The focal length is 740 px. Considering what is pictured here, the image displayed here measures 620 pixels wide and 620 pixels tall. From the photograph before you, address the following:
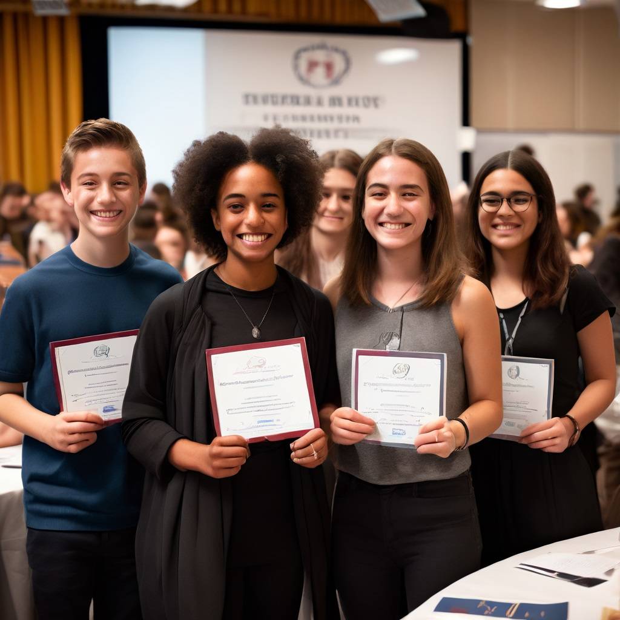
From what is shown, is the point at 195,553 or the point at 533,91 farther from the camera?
the point at 533,91

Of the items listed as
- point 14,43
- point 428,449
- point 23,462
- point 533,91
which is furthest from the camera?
point 533,91

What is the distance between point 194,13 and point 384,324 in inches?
273

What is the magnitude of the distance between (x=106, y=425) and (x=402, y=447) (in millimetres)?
763

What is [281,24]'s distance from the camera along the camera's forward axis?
816cm

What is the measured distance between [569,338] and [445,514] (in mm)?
713

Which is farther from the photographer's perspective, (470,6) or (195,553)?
(470,6)

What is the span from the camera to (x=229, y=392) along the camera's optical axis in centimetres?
175

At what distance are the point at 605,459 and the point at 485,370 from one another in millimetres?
1809

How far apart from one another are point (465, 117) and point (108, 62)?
4.13 meters

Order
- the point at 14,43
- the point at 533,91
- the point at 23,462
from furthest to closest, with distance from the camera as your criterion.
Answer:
the point at 533,91
the point at 14,43
the point at 23,462

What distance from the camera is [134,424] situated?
1785 millimetres

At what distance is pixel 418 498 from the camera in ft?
5.90

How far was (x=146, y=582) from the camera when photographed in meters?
1.81

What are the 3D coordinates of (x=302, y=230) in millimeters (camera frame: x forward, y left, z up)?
(2115, 22, 228)

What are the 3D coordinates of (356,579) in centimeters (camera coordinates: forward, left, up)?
(186, -12, -68)

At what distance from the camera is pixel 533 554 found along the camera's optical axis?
1904 millimetres

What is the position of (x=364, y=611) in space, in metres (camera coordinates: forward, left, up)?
(1.87, -0.14, -0.76)

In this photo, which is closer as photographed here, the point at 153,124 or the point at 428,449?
the point at 428,449

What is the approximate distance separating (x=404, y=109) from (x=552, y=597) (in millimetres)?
7442

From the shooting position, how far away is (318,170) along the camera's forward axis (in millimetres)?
2031

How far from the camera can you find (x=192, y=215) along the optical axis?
6.51 ft

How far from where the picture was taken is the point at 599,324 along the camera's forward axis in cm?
220
